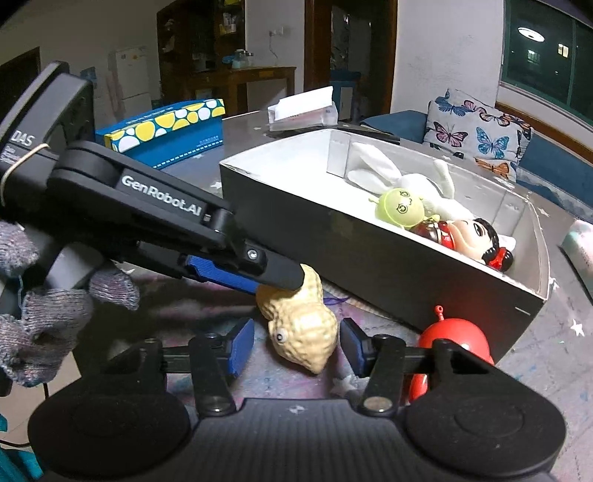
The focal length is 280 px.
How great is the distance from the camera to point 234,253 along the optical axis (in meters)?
0.129

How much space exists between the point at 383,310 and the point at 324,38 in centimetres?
272.8

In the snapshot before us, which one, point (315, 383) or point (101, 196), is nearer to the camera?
point (101, 196)

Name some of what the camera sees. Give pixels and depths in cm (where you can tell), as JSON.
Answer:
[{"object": "butterfly cushion", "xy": [478, 134], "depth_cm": 118.4}, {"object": "box", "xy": [334, 241], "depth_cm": 19.2}, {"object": "white tissue pack", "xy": [304, 109], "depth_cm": 46.9}, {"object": "red round toy", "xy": [456, 339]}]

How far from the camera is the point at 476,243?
0.187 metres

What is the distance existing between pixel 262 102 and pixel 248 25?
3.165 ft

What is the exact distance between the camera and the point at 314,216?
0.624ft

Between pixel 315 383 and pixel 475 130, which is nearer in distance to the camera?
pixel 315 383

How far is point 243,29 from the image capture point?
2195 mm

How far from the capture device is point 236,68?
2189mm

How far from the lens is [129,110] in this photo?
3.157 m

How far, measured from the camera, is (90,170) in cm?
7.7

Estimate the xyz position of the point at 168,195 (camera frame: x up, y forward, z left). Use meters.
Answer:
(0.024, 0.096, 0.050)

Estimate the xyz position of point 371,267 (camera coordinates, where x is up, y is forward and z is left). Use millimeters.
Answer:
(-7, 182, -49)

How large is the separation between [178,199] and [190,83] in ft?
9.198

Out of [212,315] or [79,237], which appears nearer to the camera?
[79,237]

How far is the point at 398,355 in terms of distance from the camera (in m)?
0.081

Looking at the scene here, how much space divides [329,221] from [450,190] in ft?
0.514
